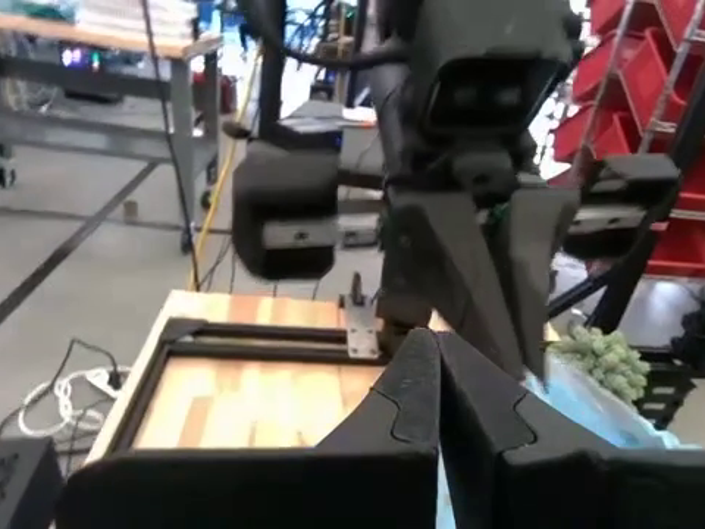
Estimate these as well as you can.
The surface at <119, 172> has a depth from the camera of 3.49 meters.
The surface at <99, 200> has a depth from the camera of 3.07 meters.
The surface at <661, 62> has a depth from the camera of 1.75 meters.
The surface at <626, 188> has a depth from the camera of 0.20 meters.
The surface at <570, 341> has a depth from the camera of 0.72 meters.
The surface at <22, 49> has a depth from the camera of 2.94 meters.
The actual distance between the surface at <626, 188> and the surface at <99, 200> is close to 3.34 meters.
The camera sees the surface at <121, 362> at a depth of 1.87 meters.
